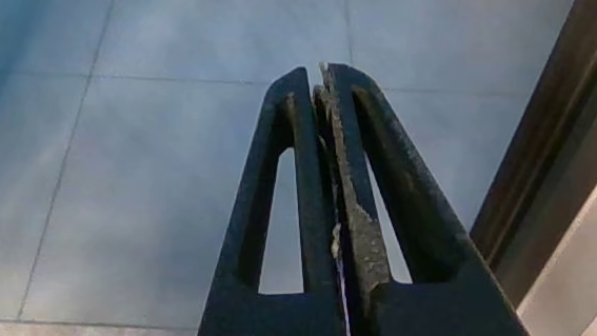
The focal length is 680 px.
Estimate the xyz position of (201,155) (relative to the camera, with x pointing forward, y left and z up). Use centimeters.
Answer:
(135.9, 19.6, 2.7)

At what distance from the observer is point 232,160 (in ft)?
4.405

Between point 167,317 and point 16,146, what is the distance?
1.631ft

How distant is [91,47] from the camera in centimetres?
152.3

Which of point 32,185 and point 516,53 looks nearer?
point 32,185

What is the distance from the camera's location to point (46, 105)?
1.414 metres

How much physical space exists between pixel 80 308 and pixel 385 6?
3.340 feet

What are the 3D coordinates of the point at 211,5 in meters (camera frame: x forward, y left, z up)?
(1.645, 0.218, 0.404)

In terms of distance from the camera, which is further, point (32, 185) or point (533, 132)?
point (32, 185)

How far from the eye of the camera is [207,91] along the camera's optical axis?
147.0 cm

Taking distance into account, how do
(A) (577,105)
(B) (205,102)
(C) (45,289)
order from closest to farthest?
(A) (577,105), (C) (45,289), (B) (205,102)

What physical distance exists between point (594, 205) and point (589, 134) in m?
0.085

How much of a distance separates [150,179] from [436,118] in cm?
61.3

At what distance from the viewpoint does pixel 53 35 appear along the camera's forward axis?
5.064 ft

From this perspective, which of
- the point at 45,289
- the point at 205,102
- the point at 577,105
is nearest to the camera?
the point at 577,105

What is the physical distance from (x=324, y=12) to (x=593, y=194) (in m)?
1.147

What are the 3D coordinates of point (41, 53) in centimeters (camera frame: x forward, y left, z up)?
(150.2, 58.8, 26.2)

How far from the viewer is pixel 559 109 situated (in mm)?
614

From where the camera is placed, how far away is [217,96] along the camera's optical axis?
1.459 metres

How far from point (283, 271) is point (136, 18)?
76.3 cm

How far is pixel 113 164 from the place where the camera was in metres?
1.331

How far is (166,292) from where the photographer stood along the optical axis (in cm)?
117.5

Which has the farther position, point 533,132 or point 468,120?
point 468,120
